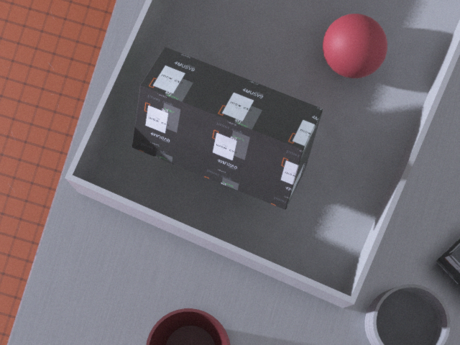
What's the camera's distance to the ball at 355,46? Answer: approx. 1.33 m
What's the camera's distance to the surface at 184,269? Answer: approx. 1.36 m
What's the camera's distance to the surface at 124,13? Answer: approx. 1.40 m
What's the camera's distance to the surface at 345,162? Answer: approx. 1.38 m
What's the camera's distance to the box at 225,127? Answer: approx. 1.23 m
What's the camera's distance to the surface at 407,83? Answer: approx. 1.39 m
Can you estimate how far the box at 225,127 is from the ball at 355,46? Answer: approx. 0.18 m
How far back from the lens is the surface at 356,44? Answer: approx. 1.33 m
